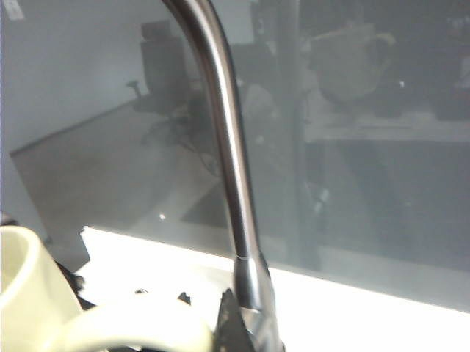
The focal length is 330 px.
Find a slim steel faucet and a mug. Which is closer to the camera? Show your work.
Slim steel faucet: pixel (196, 16), depth ≈ 19.7 cm
Mug: pixel (348, 67), depth ≈ 26.0 cm
Compare the depths: 19.7 < 26.0
Closer: slim steel faucet
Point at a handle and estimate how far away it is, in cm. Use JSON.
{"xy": [142, 320], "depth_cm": 7.1}
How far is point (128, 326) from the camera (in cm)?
7.0
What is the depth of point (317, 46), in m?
0.26
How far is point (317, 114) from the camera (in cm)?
28.8
